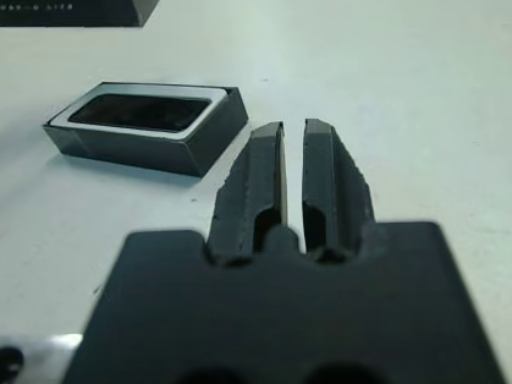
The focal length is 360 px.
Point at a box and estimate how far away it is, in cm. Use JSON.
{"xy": [146, 147], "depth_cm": 17.5}
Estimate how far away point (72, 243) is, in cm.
15.2
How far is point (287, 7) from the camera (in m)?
0.351
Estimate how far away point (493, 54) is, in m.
0.207
